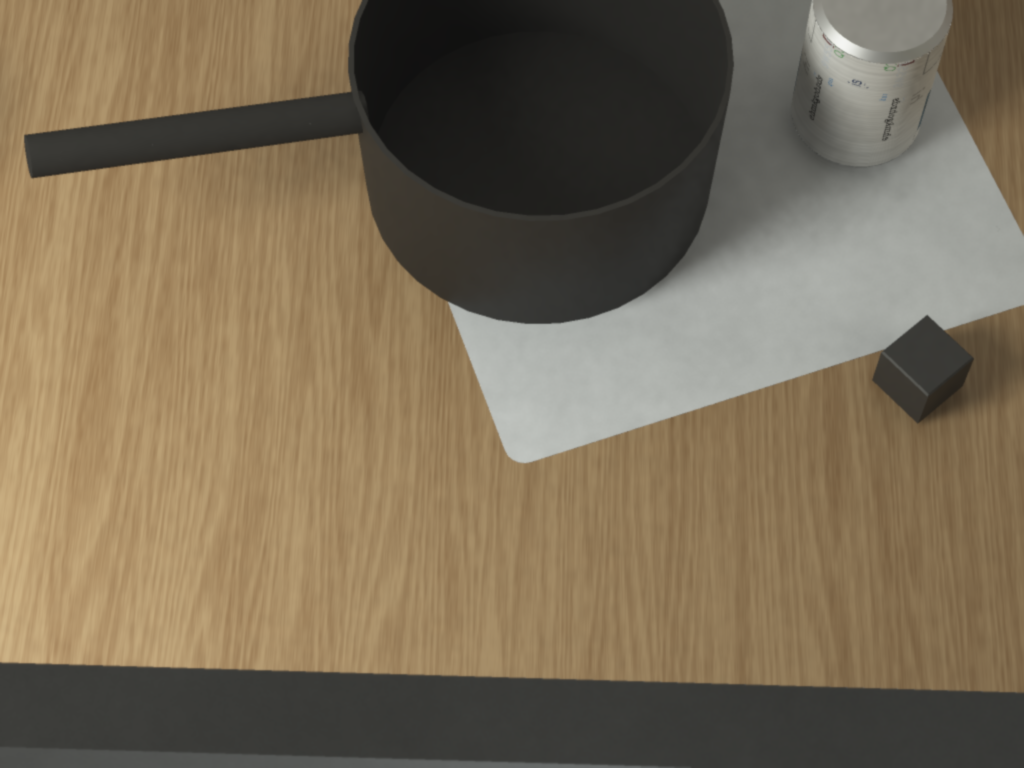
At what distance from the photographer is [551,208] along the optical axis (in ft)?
4.056

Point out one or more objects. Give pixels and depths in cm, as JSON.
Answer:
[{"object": "pot", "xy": [497, 143], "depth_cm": 125.5}]

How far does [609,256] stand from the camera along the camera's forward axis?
3.781 feet

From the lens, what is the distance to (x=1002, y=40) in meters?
1.292

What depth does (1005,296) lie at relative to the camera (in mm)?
1216

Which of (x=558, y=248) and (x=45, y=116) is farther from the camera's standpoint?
(x=45, y=116)

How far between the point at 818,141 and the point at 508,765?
0.793 m

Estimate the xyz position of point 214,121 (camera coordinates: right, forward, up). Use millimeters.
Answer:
(-149, 1114, 132)

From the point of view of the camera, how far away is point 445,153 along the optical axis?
1.252 meters

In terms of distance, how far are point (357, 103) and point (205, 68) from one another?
0.182m

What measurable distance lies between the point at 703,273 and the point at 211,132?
286 mm

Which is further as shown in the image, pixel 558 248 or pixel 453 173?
pixel 453 173

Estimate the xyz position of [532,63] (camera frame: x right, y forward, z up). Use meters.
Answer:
(0.012, 1.280, 0.185)

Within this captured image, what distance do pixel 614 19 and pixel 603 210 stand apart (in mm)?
197

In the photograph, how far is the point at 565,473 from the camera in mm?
1169

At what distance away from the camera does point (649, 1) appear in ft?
4.032

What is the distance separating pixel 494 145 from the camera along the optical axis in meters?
1.255

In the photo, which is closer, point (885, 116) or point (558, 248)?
point (558, 248)
